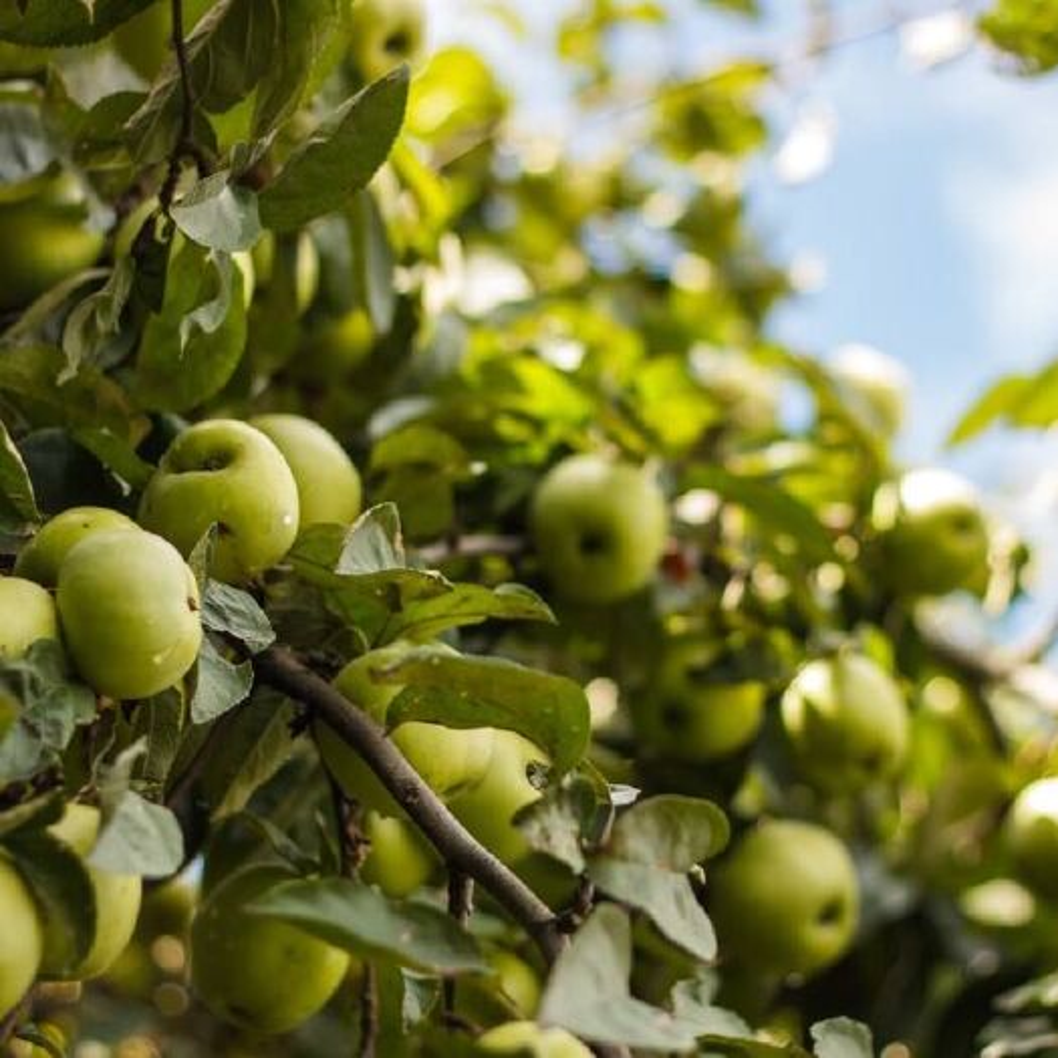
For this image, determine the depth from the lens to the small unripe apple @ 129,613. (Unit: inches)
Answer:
About 36.6 inches
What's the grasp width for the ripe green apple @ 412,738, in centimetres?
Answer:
About 6.8 centimetres
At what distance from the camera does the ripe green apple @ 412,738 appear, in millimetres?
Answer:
About 1058 millimetres
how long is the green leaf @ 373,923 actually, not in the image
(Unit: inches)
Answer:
About 3.2 inches
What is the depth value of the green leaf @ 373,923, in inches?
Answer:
About 35.2 inches
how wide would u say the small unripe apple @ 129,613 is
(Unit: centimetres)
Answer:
About 6.2 centimetres
